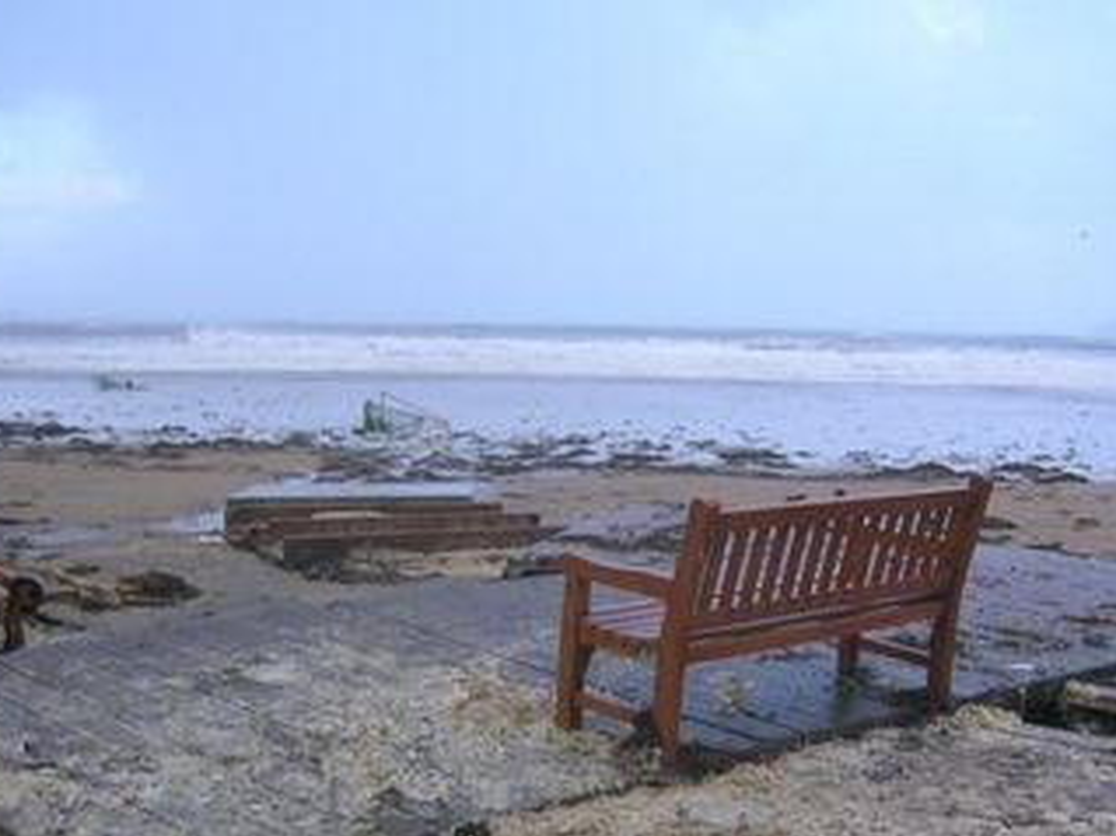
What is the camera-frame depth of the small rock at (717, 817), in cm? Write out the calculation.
Edges: (677, 811), (769, 818)
Real size across the line of sight ≈ 30.6 cm
Apparent size = √((769 - 677)² + (818 - 811)²) = 92 px
Focal length ≈ 1530 px
Depth = focal length × real size / apparent size = 1530 × 30.6 / 92 = 508.9 cm
